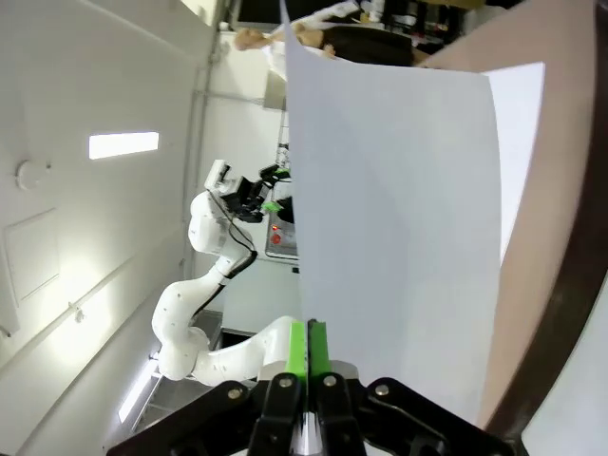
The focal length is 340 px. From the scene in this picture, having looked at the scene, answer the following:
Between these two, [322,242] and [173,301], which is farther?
[173,301]

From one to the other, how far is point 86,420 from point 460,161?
320.7 centimetres

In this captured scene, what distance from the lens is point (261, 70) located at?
164.14 inches

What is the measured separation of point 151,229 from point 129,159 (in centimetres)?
95.3

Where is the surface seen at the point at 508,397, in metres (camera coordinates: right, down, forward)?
(0.157, 0.123, 0.213)

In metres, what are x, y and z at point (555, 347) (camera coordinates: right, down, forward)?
(0.177, 0.077, 0.190)

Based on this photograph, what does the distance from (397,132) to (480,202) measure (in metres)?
0.058

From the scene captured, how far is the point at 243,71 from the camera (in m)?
4.189

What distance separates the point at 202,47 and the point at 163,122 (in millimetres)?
1339

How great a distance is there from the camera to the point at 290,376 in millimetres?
102

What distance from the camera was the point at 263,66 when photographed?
4156 millimetres

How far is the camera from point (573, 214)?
0.675ft

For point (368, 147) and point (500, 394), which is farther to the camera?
point (500, 394)

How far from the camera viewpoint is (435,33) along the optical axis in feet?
8.218

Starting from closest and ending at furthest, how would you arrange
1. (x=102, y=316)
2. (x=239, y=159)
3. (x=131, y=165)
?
(x=102, y=316) < (x=131, y=165) < (x=239, y=159)

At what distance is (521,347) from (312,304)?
21.6 centimetres

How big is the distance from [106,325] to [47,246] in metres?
1.107

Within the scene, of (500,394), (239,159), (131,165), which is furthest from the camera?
(239,159)

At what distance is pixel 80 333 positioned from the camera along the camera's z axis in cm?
217.5

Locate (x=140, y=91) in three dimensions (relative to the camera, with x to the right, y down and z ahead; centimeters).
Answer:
(-151.0, -133.6, 265.6)

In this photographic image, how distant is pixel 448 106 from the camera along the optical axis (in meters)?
0.152

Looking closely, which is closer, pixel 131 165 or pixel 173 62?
pixel 131 165

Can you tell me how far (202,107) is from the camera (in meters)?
4.291
